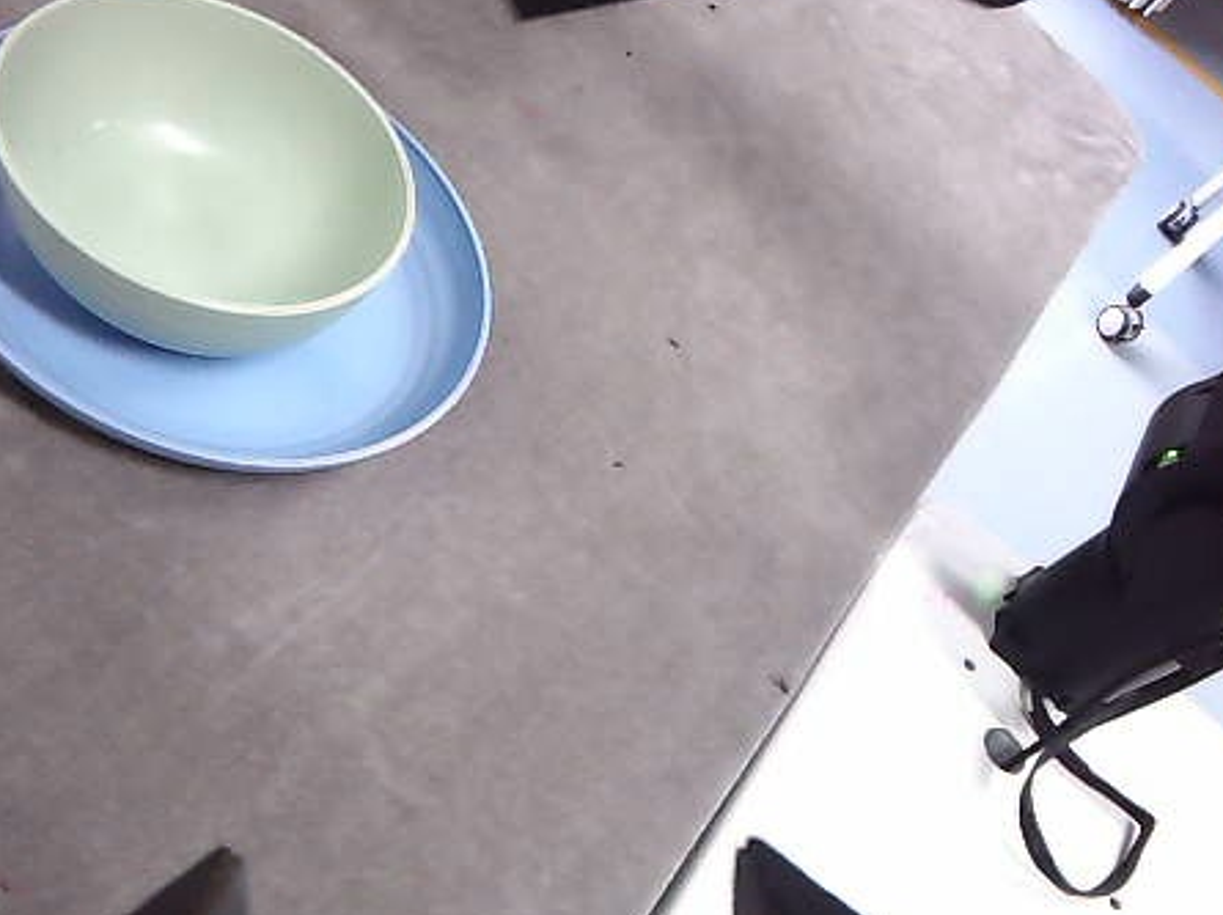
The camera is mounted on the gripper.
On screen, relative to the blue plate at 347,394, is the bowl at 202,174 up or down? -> Up.
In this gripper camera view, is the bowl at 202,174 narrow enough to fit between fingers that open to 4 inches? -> No.
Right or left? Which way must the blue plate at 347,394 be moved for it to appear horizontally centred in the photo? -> Right.
